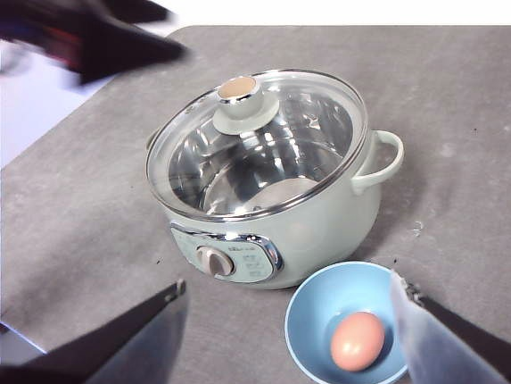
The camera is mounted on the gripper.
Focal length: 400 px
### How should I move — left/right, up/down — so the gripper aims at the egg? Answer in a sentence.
To aim the arm at the egg, jog it 5.7 centimetres right and 15.9 centimetres down.

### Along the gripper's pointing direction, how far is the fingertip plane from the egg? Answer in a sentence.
The egg lies ahead of the gripper tips, along the gripper axis, by 17.4 centimetres.

